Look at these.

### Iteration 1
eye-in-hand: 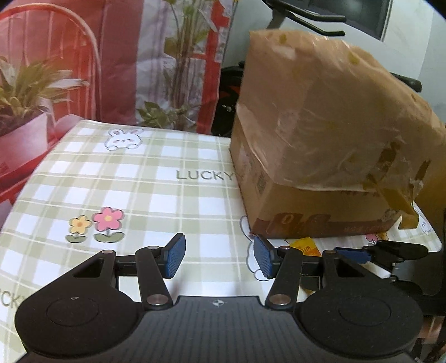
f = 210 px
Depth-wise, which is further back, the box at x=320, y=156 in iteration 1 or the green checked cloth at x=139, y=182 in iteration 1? the green checked cloth
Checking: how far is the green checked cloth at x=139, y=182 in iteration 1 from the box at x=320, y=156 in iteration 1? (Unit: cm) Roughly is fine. 24 cm

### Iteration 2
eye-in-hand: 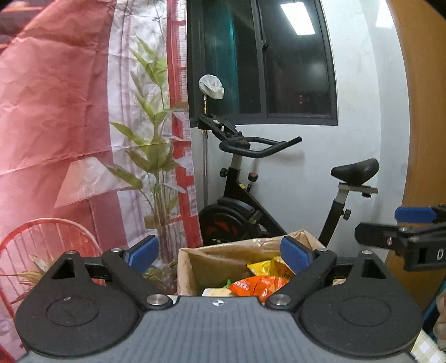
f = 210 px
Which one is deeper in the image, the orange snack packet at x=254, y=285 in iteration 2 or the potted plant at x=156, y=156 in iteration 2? the potted plant
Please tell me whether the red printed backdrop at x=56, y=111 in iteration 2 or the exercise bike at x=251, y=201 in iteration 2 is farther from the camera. the exercise bike
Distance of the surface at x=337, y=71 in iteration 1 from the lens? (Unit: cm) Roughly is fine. 11 cm
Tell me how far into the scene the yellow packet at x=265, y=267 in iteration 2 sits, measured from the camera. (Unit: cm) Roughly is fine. 43 cm
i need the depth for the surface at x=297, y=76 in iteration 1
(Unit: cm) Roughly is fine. 14 cm
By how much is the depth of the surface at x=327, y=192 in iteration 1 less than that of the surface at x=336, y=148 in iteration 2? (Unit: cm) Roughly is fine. 83 cm
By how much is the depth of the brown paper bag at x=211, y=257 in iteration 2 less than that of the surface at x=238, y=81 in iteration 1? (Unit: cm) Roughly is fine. 49 cm
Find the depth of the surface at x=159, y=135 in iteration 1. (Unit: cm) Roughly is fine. 38 cm
